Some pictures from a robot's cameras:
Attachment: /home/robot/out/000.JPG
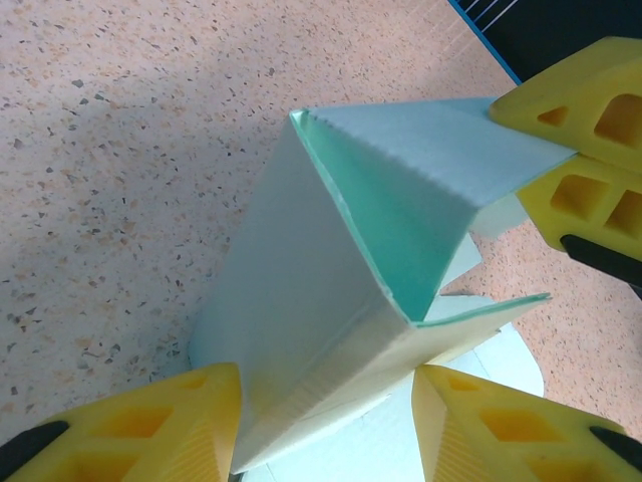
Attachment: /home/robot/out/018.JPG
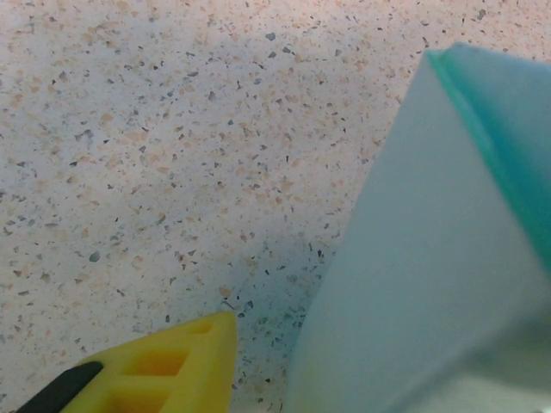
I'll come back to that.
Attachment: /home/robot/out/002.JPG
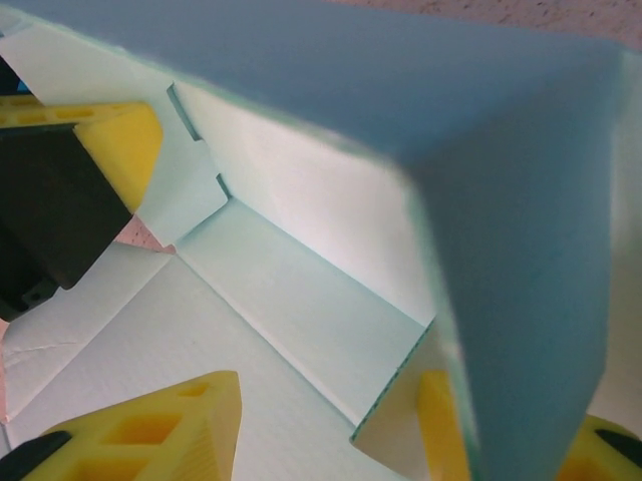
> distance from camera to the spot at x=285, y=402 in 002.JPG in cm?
14
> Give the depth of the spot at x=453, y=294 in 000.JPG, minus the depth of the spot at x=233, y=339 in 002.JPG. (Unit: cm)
8
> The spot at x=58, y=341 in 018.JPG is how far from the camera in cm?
10
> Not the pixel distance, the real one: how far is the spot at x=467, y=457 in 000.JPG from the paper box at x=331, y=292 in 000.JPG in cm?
3
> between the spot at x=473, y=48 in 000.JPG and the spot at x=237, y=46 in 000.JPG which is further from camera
spot at x=473, y=48 in 000.JPG
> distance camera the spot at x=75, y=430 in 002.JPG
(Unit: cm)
7
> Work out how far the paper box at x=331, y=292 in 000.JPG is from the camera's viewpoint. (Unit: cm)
7
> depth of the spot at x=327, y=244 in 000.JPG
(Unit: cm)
7
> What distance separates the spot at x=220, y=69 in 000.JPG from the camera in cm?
21
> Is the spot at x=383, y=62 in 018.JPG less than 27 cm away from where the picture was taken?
Yes
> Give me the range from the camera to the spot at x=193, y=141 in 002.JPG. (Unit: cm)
17
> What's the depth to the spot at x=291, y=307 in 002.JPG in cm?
16
